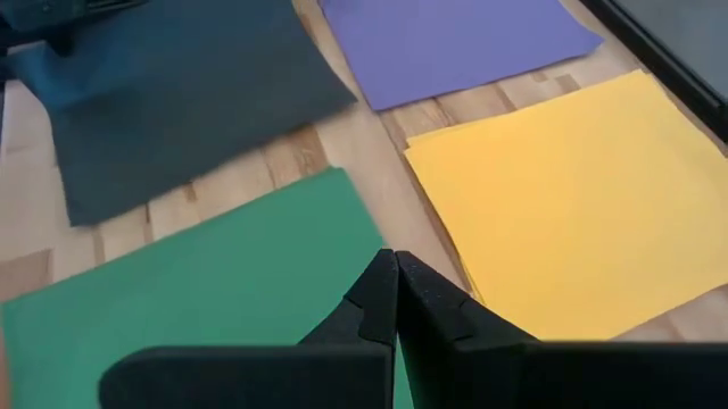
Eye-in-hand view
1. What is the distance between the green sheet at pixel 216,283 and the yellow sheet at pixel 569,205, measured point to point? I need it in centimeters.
approx. 33.6 cm
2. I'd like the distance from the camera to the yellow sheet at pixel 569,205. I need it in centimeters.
approx. 35.8 cm
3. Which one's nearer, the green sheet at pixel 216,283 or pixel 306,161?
the green sheet at pixel 216,283
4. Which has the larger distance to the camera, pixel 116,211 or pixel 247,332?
pixel 116,211
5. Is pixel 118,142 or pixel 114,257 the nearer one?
pixel 114,257
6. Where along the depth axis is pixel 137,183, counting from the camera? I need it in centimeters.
approx. 36.5 cm
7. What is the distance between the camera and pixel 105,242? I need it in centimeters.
approx. 33.7 cm
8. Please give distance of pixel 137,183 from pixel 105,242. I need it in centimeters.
approx. 6.4 cm
